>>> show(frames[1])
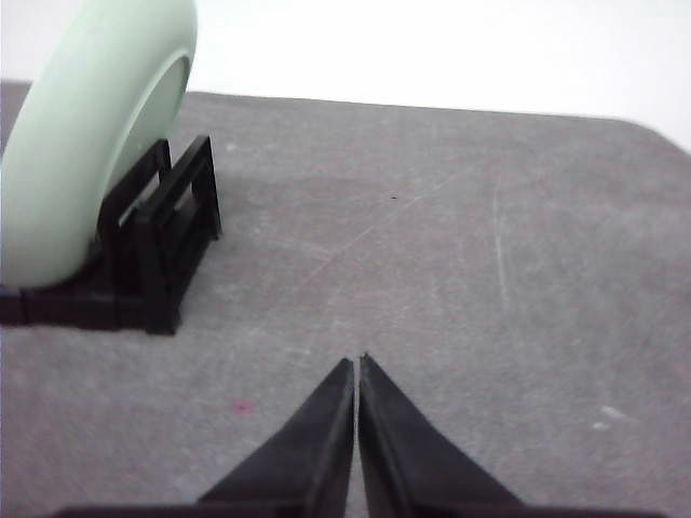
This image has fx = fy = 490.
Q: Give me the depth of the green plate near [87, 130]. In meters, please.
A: 0.209
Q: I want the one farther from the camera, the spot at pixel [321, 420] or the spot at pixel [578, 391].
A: spot at pixel [578, 391]
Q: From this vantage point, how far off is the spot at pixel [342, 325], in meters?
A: 0.306
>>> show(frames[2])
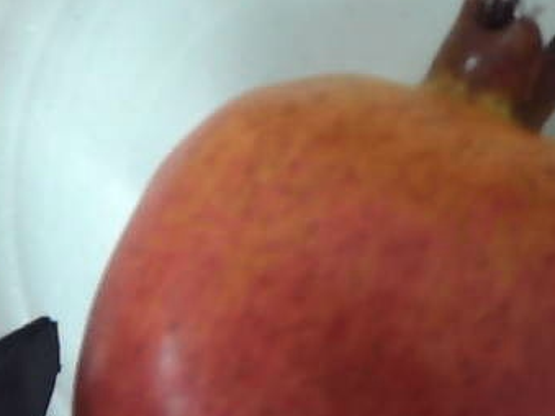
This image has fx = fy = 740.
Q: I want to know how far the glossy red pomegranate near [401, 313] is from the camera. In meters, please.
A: 0.069
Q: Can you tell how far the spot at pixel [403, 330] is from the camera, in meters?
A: 0.069
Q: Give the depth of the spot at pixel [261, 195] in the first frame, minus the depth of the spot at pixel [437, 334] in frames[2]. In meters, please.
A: 0.376
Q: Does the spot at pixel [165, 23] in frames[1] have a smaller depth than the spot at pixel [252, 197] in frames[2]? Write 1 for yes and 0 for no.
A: 0
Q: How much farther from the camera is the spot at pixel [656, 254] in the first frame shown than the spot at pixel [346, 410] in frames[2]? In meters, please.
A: 0.333
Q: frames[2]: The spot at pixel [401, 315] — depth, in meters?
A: 0.069
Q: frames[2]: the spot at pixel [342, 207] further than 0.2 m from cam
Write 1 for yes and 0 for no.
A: 0
